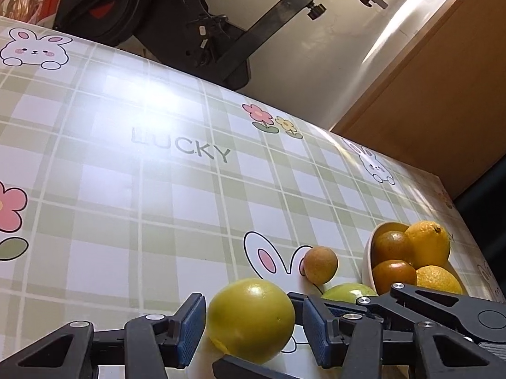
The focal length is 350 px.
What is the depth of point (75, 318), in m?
0.148
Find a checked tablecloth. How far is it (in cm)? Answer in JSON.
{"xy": [98, 195], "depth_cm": 19.8}
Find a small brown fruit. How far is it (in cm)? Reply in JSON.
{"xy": [320, 265], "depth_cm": 24.2}
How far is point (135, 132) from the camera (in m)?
0.250
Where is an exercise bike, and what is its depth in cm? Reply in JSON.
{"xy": [185, 2], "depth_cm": 64.9}
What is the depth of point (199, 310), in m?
0.132
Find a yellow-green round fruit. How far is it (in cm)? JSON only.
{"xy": [250, 318], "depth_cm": 14.5}
